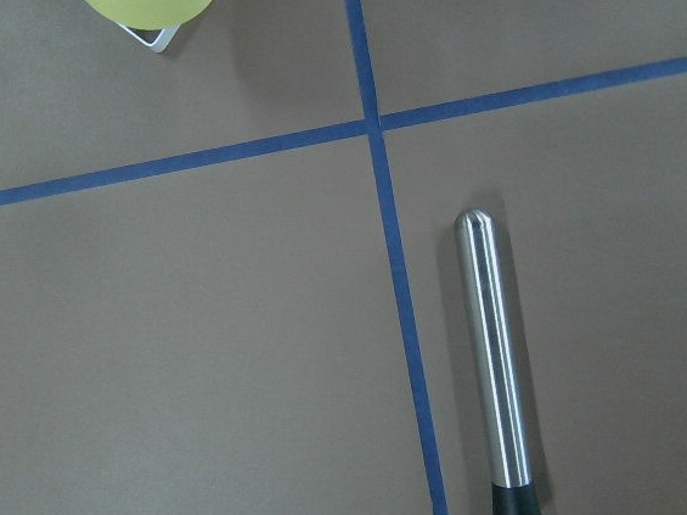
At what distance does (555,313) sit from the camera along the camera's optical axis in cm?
36.5

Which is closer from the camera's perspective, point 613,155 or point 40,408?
point 613,155

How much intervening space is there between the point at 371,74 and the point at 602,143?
0.492 ft

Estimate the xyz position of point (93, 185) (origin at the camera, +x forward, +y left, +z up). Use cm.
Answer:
(37.2, 16.6, 4.8)

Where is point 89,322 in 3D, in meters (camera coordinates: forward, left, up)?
(0.377, 0.172, -0.044)

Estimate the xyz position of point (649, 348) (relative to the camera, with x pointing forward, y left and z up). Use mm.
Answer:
(364, -195, -58)

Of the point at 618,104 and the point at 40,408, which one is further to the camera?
the point at 40,408

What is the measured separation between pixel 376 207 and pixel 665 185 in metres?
0.180

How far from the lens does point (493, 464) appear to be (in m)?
0.357

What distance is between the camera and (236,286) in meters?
0.372

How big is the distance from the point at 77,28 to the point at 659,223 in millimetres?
392

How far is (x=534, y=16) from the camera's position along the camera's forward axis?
355mm

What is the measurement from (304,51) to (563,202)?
189 mm

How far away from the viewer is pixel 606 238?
1.184 feet

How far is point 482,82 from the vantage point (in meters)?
0.358

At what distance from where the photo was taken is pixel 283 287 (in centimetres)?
37.1

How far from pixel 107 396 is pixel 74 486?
70mm

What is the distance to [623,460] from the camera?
0.369m

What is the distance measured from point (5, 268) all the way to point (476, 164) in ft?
1.052

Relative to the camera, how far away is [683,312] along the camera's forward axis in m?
0.362
